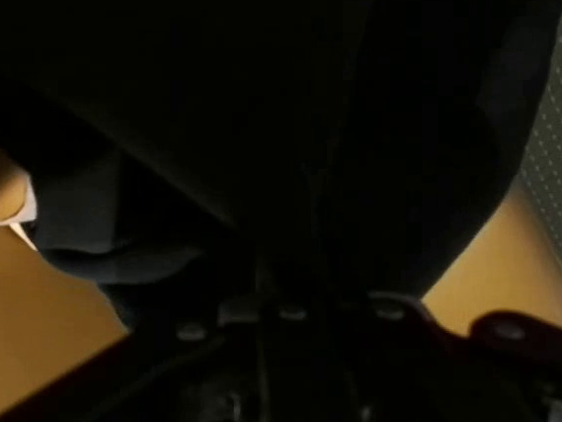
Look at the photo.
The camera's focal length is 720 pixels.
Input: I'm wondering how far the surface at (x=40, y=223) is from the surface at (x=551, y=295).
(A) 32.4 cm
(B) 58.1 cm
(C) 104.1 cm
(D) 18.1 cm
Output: (C) 104.1 cm
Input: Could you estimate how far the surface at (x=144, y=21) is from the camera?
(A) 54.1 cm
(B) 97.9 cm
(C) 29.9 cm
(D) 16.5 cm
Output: (D) 16.5 cm
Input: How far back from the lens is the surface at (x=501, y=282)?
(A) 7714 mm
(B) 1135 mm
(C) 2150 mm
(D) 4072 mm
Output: (B) 1135 mm
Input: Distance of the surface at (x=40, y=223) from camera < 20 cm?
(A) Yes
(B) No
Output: (B) No
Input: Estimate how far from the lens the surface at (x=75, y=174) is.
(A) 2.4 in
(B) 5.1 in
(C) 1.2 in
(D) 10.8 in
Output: (D) 10.8 in
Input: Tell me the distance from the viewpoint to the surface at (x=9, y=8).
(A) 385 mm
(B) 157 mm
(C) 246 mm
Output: (B) 157 mm
